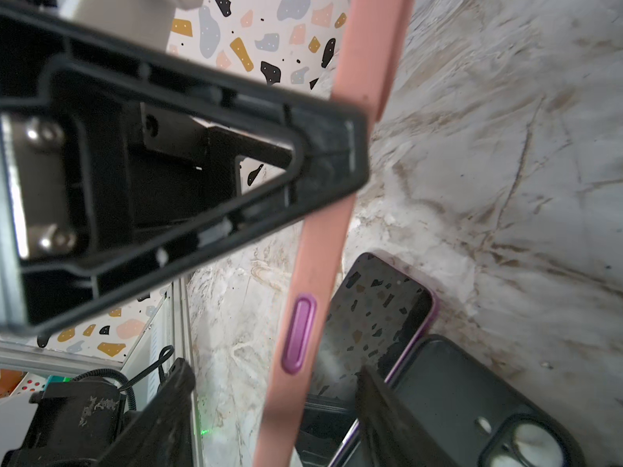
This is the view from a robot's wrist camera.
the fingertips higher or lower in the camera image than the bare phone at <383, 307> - lower
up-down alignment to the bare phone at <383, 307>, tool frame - down by 4 centimeters
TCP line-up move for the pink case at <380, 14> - right by 2 centimeters; up by 10 centimeters
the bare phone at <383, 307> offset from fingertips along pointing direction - 8 centimeters
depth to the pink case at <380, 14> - 5 centimeters
